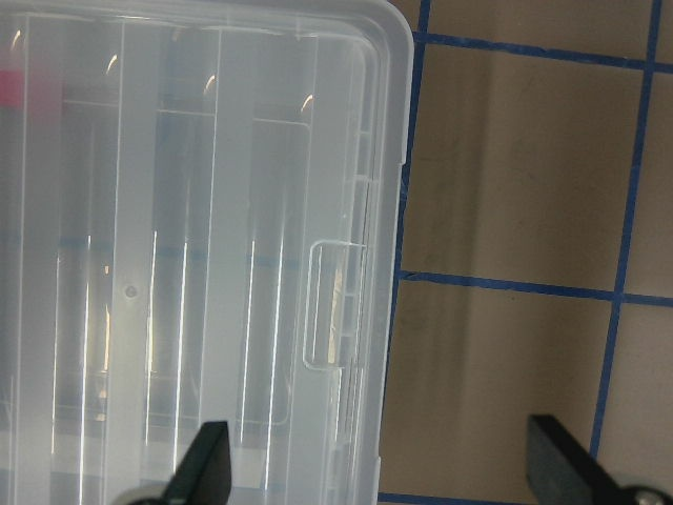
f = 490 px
How big is the sideways gap from the hand to the lid located at 202,153, and which way?

Left 14.6 cm.

How far ahead of the fingertips, along the gripper's axis, is the lid located at 202,153?

About 33.1 cm.

